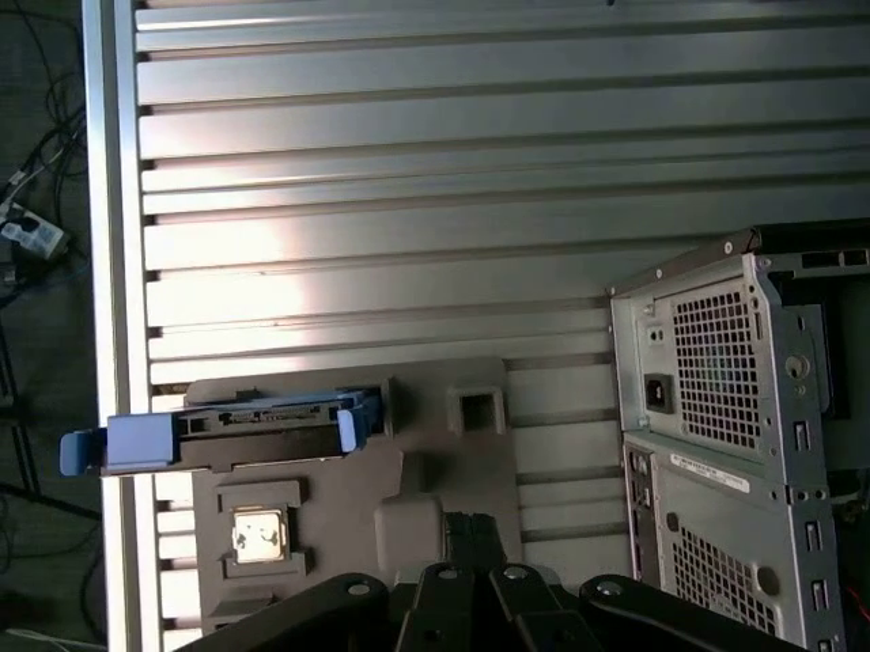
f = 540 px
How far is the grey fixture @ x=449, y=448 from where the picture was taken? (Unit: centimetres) Somewhere near 36.8cm.
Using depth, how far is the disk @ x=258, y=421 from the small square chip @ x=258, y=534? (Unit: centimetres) It's about 16.5cm.
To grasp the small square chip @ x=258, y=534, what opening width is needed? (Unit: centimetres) Looks like 3.4cm.
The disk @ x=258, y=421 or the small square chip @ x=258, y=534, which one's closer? The disk, by the look of it.
